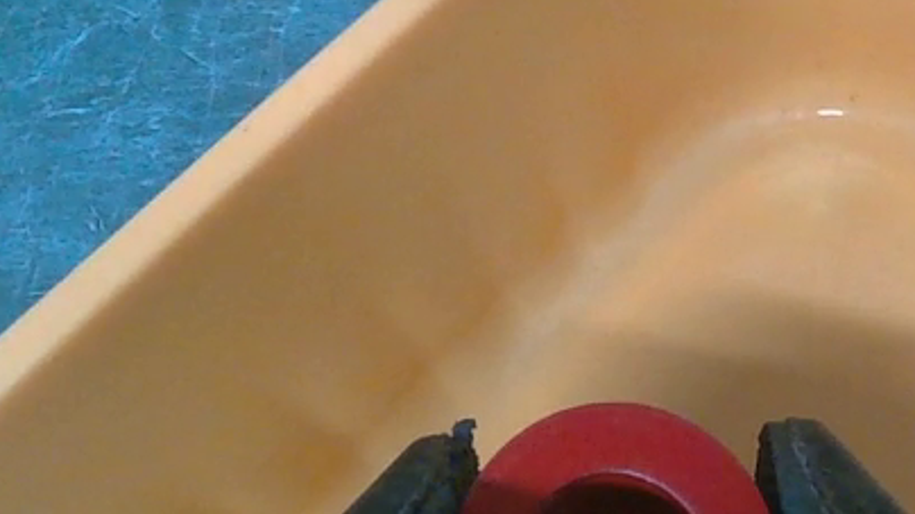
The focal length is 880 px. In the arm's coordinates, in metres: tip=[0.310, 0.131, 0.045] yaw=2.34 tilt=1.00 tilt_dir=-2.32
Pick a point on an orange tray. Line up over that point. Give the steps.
Orange tray: at (870, 93)
Going straight down, the gripper lands at: (598, 474)
Error right in the image ≈ 0.044 m
Error up in the image ≈ 0.067 m
Image right, in the arm's axes = (cos(yaw), sin(yaw)) = (cos(2.34), sin(2.34)) = (-0.696, 0.718)
Image up, in the arm's axes = (-sin(yaw), cos(yaw)) = (-0.718, -0.696)
Move = error right × image right + error up × image up = 0.044 × (-0.696, 0.718) + 0.067 × (-0.718, -0.696) = (-0.079, -0.015) m
Target = tip + move = (0.310, 0.131) + (-0.079, -0.015) = (0.231, 0.116) m
Length of the move = √((-0.079)² + (-0.015)²) = 0.080 m
Lined up to begin with (within 0.02 m)? 0.080 ≥ 0.02, so no
